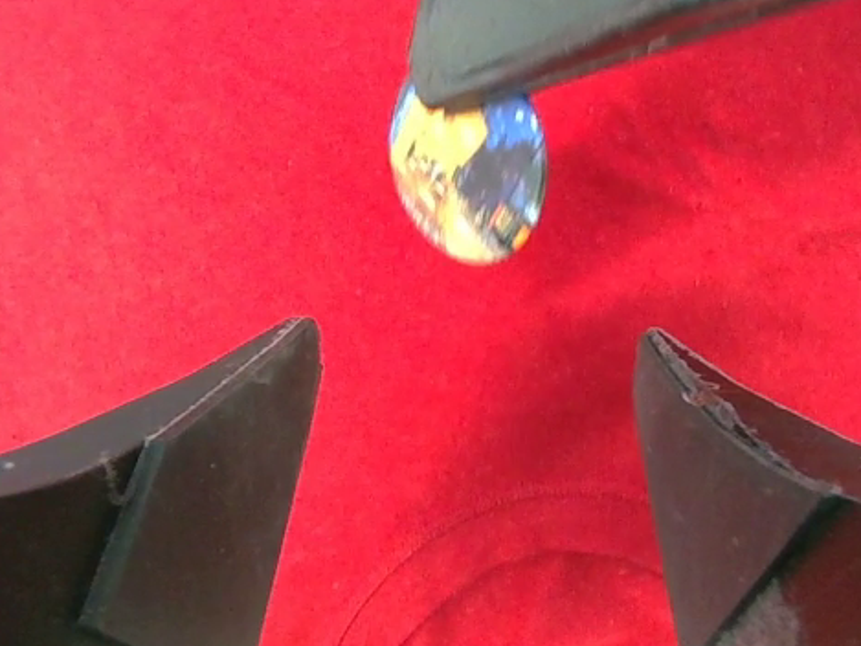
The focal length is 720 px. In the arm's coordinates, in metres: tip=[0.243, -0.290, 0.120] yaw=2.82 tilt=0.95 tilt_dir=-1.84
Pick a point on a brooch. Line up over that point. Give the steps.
Brooch: at (467, 173)
Going straight down, the gripper lands at: (507, 328)
Offset right in the picture ≈ -0.001 m
Offset up in the picture ≈ 0.034 m
Picture right, in the arm's axes = (cos(yaw), sin(yaw)) = (cos(2.82), sin(2.82)) = (-0.949, 0.316)
Picture up, in the arm's axes = (-sin(yaw), cos(yaw)) = (-0.316, -0.949)
Move = offset right × picture right + offset up × picture up = -0.001 × (-0.949, 0.316) + 0.034 × (-0.316, -0.949) = (-0.010, -0.033) m
Goal = tip + move = (0.243, -0.290) + (-0.010, -0.033) = (0.233, -0.323) m
Length of the move = √((-0.010)² + (-0.033)²) = 0.034 m
Already lined up (within 0.02 m)? 0.034 ≥ 0.02, so no
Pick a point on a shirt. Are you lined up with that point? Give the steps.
Shirt: at (133, 87)
Going straight down, the gripper lands at: (507, 328)
Offset right in the picture ≈ -0.140 m
Offset up in the picture ≈ 0.087 m
Picture right, in the arm's axes = (cos(yaw), sin(yaw)) = (cos(2.82), sin(2.82)) = (-0.949, 0.316)
Picture up, in the arm's axes = (-sin(yaw), cos(yaw)) = (-0.316, -0.949)
Move = offset right × picture right + offset up × picture up = -0.140 × (-0.949, 0.316) + 0.087 × (-0.316, -0.949) = (0.105, -0.127) m
Goal = tip + move = (0.243, -0.290) + (0.105, -0.127) = (0.348, -0.417) m
Length of the move = √(0.105² + (-0.127)²) = 0.165 m
Lined up (within 0.02 m)? 0.165 ≥ 0.02, so no
